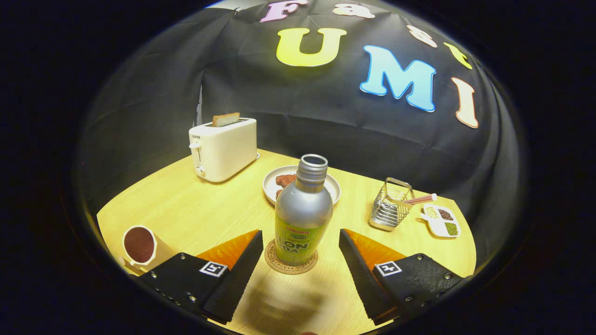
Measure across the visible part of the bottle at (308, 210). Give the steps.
Actual size ≈ 5.5 cm
Opposite edges: (275, 210), (333, 210)
Size in pixels = 333 - 275 = 58 px
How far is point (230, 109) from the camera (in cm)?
72.0
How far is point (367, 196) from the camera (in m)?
0.393
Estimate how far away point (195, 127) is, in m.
0.343
